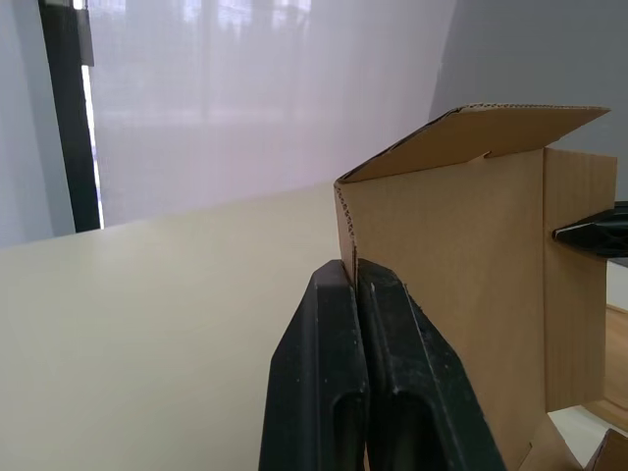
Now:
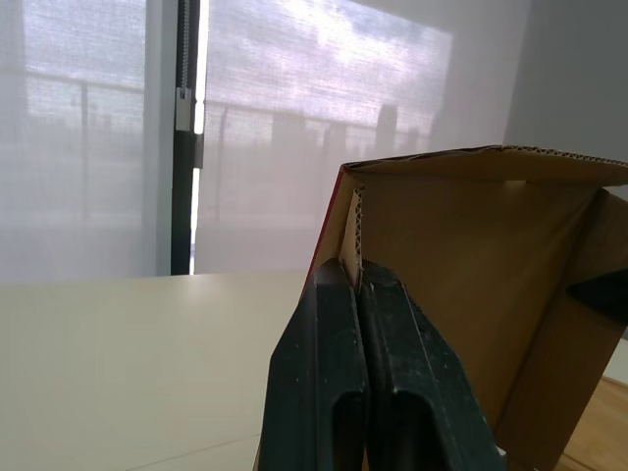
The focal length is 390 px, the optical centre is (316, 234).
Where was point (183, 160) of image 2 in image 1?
[63, 56]
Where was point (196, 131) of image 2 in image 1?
[76, 7]
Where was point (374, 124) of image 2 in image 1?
[308, 4]
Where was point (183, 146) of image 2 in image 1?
[60, 34]
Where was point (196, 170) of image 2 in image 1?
[85, 68]
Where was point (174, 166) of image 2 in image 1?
[50, 62]
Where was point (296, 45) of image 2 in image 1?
out of view
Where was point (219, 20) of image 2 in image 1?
out of view
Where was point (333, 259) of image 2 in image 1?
on the gripper
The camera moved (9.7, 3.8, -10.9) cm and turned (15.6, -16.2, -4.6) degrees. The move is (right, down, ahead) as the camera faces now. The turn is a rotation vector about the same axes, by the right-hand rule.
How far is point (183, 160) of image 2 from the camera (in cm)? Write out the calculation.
Same point in image 1: (63, 56)
Lens distortion: small
Without the rotation = (63, 56) rotated by (-15.6, 16.2, 4.6) degrees = (219, 174)
Disparity in x = 219 - 183 = 36 px
Pixels from centre = 219 - 316 = -97 px
Depth = (focal length * move right - pixels from centre * move ahead) / disparity = (390 * 9.7 - (-97) * (-10.9)) / 36 = (3783 - 1057.3) / 36 = 2725.7 / 36 = 75.7 cm
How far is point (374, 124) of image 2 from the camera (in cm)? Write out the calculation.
Same point in image 1: (308, 4)
Lens distortion: small
Without the rotation = (308, 4) rotated by (-15.6, 16.2, 4.6) degrees = (429, 129)
Disparity in x = 429 - 374 = 55 px
Pixels from centre = 429 - 316 = 113 px
Depth = (focal length * move right - pixels from centre * move ahead) / disparity = (390 * 9.7 - 113 * (-10.9)) / 55 = (3783 - (-1231.7)) / 55 = 5014.7 / 55 = 91.2 cm
